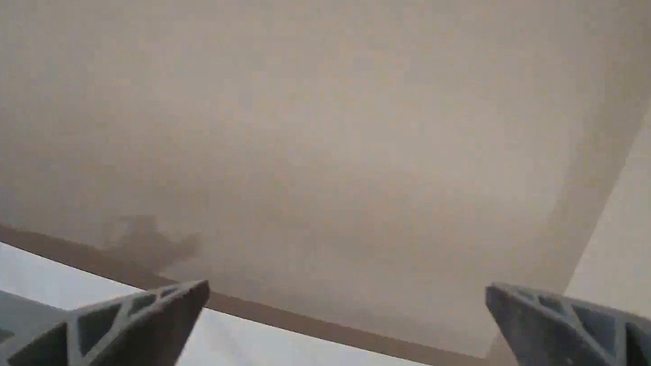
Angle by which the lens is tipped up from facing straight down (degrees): 71
